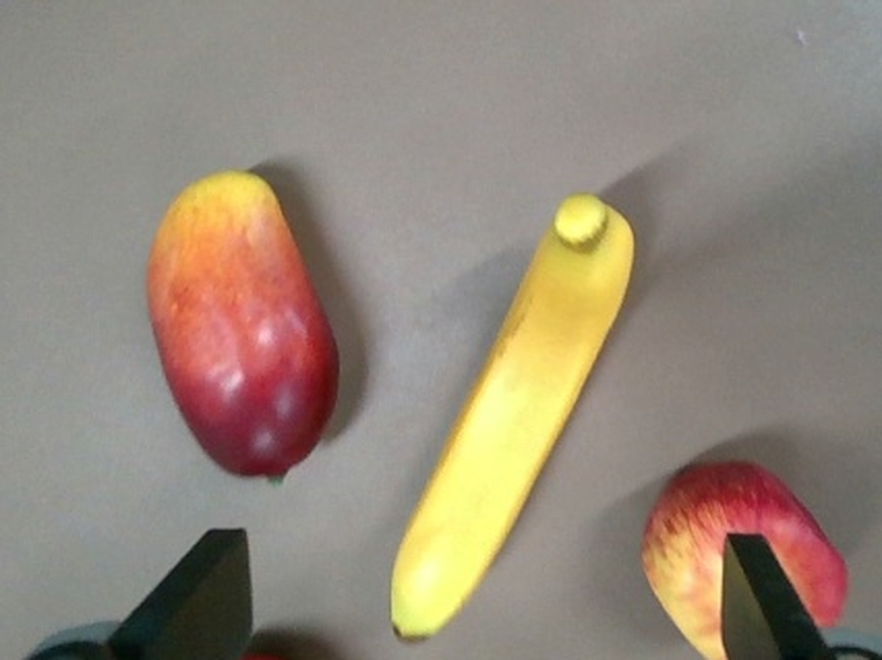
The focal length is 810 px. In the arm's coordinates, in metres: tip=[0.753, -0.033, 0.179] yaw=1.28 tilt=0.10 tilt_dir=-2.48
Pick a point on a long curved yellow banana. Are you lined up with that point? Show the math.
Long curved yellow banana: pixel (514, 416)
Spot straight below the gripper: (540, 422)
Error right in the picture ≈ -0.010 m
Error up in the picture ≈ 0.003 m
Picture right, in the arm's axes = (cos(yaw), sin(yaw)) = (cos(1.28), sin(1.28)) = (0.287, 0.958)
Picture up, in the arm's axes = (-sin(yaw), cos(yaw)) = (-0.958, 0.287)
Move = error right × picture right + error up × picture up = -0.010 × (0.287, 0.958) + 0.003 × (-0.958, 0.287) = (-0.006, -0.009) m
New position = tip + move = (0.753, -0.033) + (-0.006, -0.009) = (0.747, -0.042) m
Length of the move = √((-0.006)² + (-0.009)²) = 0.011 m
Lined up (within 0.02 m)? 0.011 < 0.02, so yes
